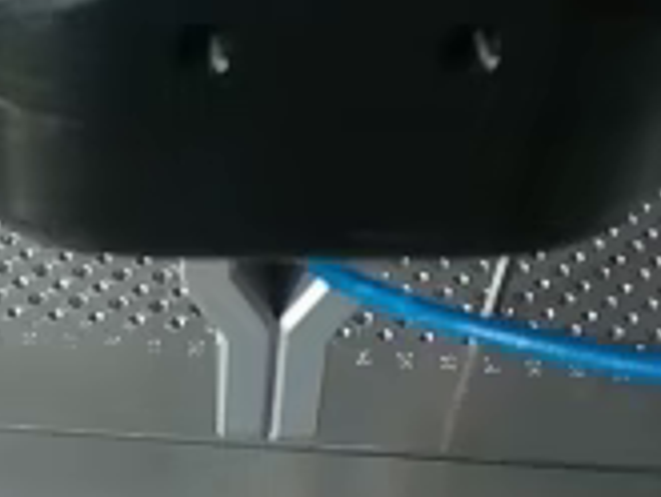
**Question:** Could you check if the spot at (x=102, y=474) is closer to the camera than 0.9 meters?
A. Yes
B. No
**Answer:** A. Yes

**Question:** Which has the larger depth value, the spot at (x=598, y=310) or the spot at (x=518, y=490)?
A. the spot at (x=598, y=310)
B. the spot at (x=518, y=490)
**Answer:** A. the spot at (x=598, y=310)

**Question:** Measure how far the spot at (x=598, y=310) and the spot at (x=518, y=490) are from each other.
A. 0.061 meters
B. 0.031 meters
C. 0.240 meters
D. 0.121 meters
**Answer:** D. 0.121 meters

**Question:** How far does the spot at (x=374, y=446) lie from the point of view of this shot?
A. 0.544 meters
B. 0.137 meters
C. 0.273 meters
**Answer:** A. 0.544 meters

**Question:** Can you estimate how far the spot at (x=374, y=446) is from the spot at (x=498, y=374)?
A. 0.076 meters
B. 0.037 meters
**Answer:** A. 0.076 meters

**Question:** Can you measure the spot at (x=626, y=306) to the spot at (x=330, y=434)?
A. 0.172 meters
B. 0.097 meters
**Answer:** A. 0.172 meters

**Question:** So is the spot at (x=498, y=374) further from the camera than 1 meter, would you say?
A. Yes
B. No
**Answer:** B. No

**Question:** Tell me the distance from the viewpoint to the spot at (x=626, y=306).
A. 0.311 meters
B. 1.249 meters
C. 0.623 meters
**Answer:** C. 0.623 meters

